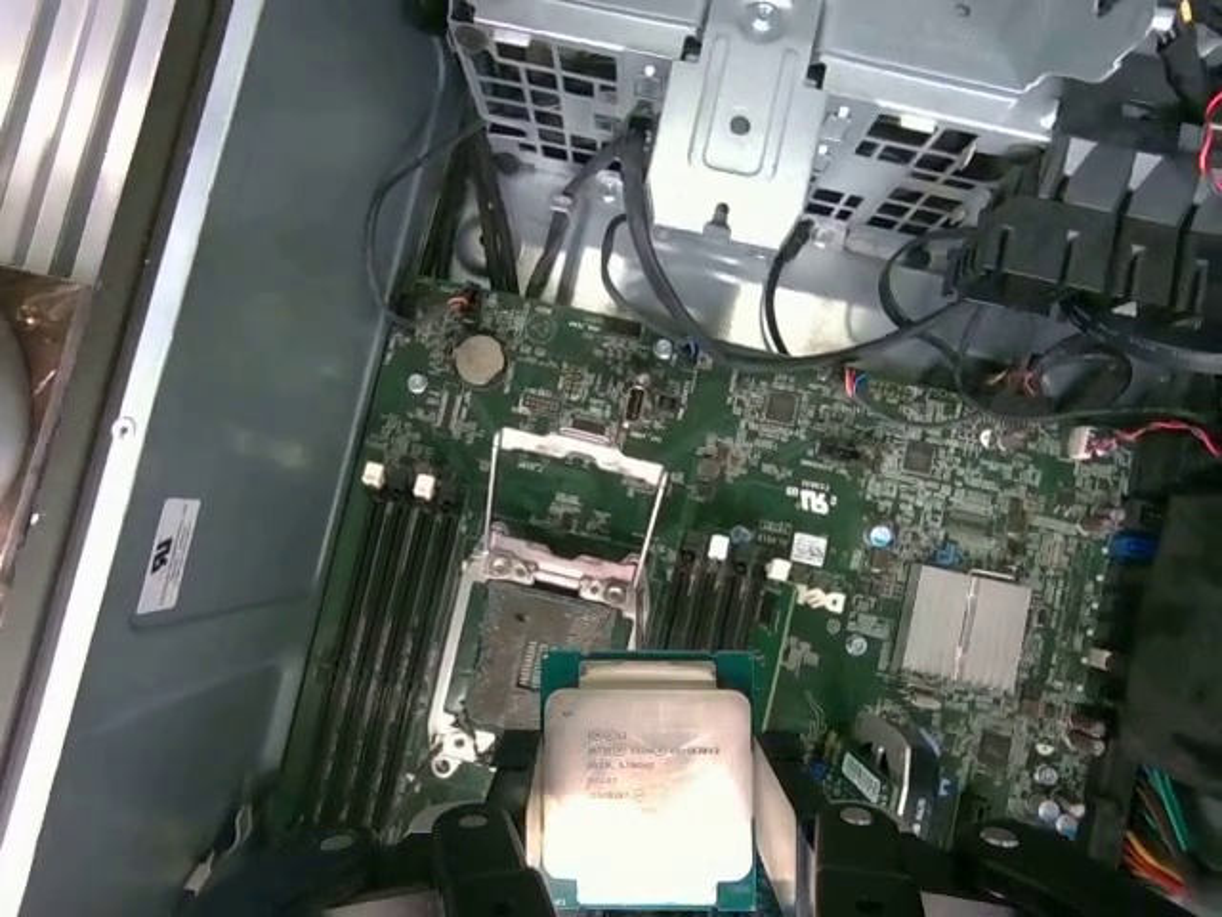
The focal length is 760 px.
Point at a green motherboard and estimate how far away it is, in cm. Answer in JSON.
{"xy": [905, 572], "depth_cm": 30.0}
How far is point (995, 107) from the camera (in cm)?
23.3
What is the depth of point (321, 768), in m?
0.30
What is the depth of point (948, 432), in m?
0.30
